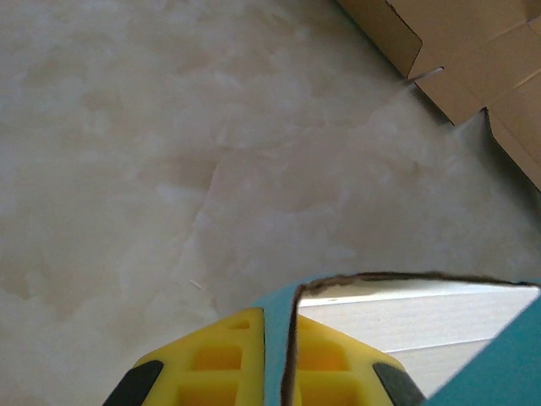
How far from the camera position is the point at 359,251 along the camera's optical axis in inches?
7.55

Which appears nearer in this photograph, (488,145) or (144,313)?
(144,313)

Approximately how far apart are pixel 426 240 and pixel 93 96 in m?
0.215

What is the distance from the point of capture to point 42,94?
0.179 metres

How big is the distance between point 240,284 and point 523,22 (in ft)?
1.278

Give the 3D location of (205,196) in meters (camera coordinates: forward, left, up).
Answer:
(0.181, 0.032, 0.005)

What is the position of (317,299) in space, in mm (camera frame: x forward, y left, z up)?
(178, -28, -50)

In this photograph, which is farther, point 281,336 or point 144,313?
point 144,313

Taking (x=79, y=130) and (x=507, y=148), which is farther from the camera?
(x=507, y=148)

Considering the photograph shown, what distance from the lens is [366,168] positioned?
0.215 metres

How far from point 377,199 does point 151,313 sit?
145 millimetres

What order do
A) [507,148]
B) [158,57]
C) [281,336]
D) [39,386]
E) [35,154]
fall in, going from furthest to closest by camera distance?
[507,148], [158,57], [35,154], [39,386], [281,336]

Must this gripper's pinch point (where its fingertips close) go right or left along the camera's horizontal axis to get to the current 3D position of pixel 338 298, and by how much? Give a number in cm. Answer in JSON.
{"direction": "right", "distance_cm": 4.0}

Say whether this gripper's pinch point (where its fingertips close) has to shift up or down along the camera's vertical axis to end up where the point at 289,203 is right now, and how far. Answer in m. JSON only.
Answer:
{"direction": "up", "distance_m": 0.036}

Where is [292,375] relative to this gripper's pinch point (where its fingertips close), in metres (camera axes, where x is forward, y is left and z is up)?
(-0.034, -0.004, 0.004)

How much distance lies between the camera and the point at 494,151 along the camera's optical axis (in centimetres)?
25.2

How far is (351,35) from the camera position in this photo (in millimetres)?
260

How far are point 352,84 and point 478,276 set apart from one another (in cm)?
15.3

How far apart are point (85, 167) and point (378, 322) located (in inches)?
6.97

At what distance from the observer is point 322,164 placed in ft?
0.681

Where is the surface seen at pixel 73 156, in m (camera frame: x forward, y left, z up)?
(0.171, 0.099, 0.025)

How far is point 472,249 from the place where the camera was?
0.212 m

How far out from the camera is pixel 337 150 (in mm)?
215

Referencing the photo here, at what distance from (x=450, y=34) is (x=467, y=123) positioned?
98 mm

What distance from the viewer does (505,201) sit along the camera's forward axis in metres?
0.236

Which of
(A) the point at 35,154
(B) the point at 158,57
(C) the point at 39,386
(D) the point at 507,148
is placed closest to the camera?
(C) the point at 39,386

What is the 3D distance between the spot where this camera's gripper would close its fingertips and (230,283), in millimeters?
75
